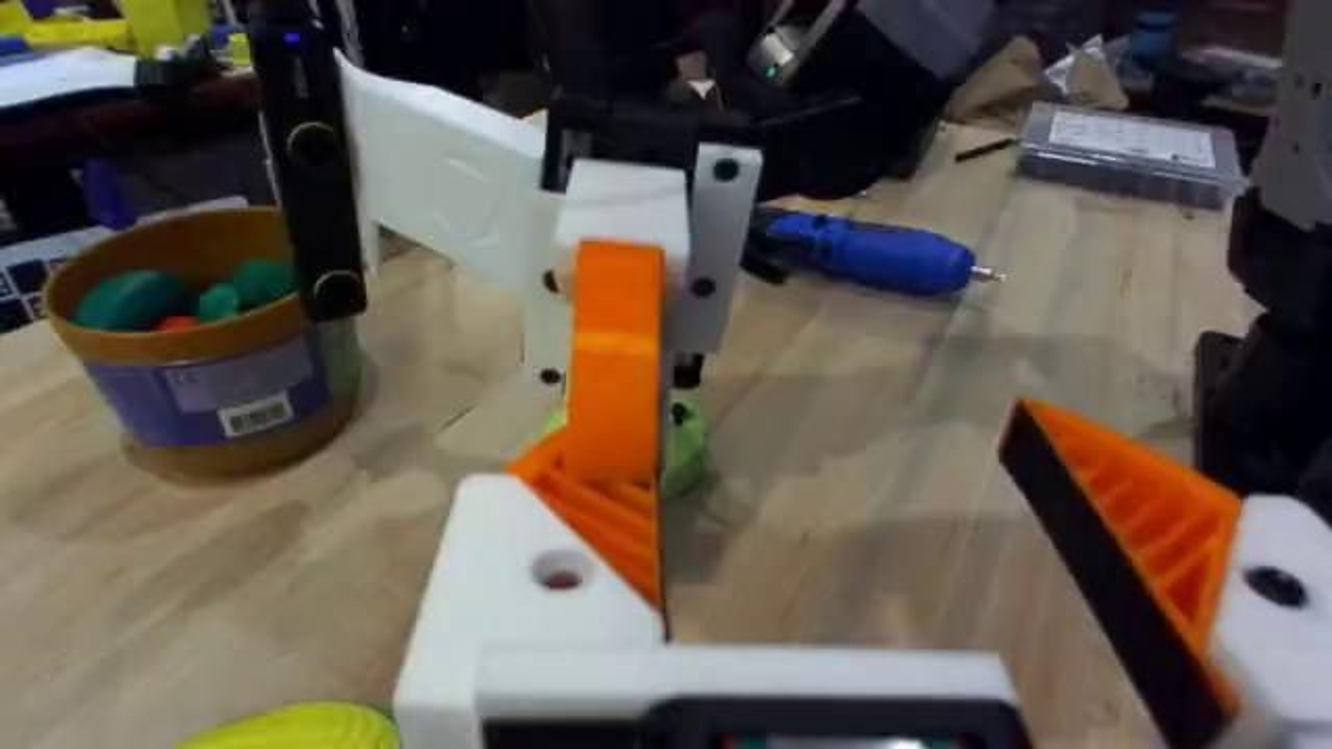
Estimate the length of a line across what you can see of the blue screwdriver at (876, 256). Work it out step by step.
Physical size: about 4.7 cm
Opposite edges: (872, 286), (882, 224)
Apparent size = sqrt((882 - 872)^2 + (286 - 224)^2) = 63 px
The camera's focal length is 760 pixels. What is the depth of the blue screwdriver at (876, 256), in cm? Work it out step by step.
Distance from the camera = focal length * physical size / apparent size = 760 * 4.7 / 63 = 56.7 cm
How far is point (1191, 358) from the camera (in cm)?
51.5
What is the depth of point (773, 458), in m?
0.426
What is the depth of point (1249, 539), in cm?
11.6
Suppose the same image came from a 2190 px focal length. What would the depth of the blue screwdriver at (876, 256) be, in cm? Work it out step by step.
Distance from the camera = focal length * physical size / apparent size = 2190 * 4.7 / 63 = 163.4 cm
